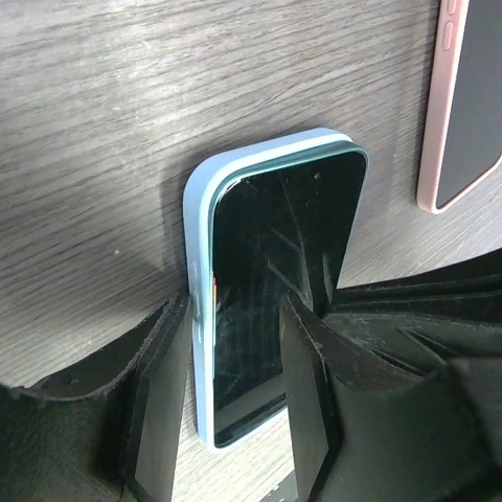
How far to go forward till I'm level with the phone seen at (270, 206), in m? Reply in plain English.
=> The gripper's remaining advance to be level with the phone seen at (270, 206) is 0.019 m.
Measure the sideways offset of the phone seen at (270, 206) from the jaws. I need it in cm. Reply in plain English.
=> Taken left-right from the claw, the phone seen at (270, 206) is located 1.3 cm to the right.
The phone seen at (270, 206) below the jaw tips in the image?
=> No.
